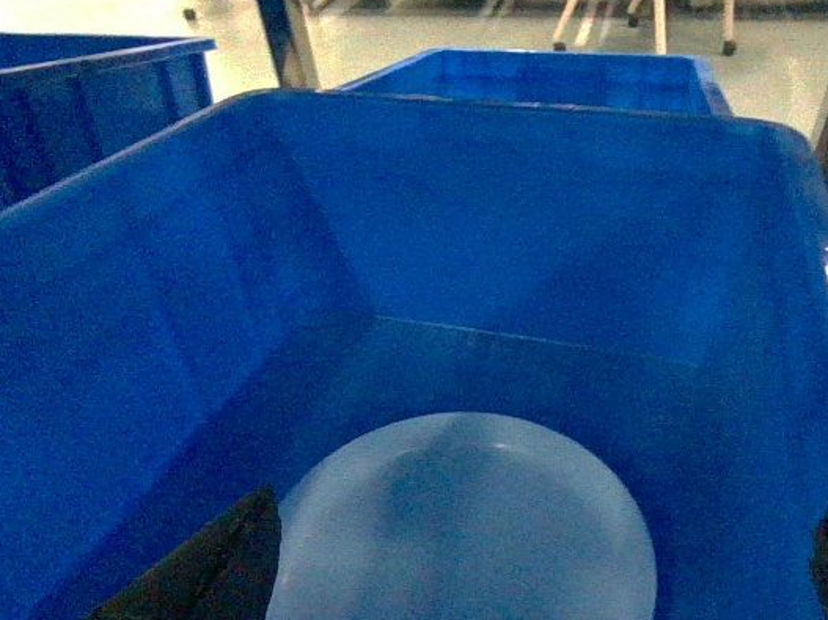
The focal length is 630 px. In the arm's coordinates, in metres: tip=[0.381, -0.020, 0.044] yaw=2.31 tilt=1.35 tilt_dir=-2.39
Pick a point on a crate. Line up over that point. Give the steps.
Crate: at (302, 270)
Spot straight below the gripper: below the image
Error right in the image ≈ -0.155 m
Error up in the image ≈ 0.316 m
Image right, in the arm's axes = (cos(yaw), sin(yaw)) = (cos(2.31), sin(2.31)) = (-0.674, 0.739)
Image up, in the arm's axes = (-sin(yaw), cos(yaw)) = (-0.739, -0.674)
Move = error right × image right + error up × image up = -0.155 × (-0.674, 0.739) + 0.316 × (-0.739, -0.674) = (-0.129, -0.328) m
Target = tip + move = (0.381, -0.020) + (-0.129, -0.328) = (0.252, -0.348) m
Length of the move = √((-0.129)² + (-0.328)²) = 0.352 m
Lined up already (within 0.02 m)? 0.352 ≥ 0.02, so no
